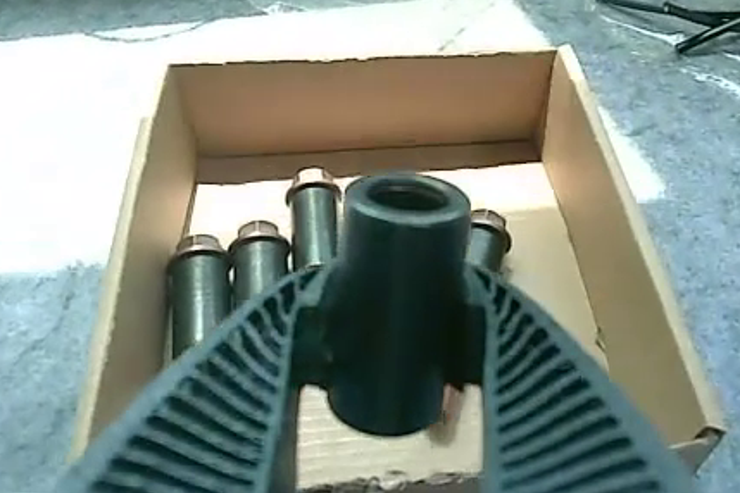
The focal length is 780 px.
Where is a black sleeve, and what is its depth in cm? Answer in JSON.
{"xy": [390, 240], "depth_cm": 10.6}
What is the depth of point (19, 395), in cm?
23.6
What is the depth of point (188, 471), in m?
0.081
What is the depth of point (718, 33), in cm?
37.5
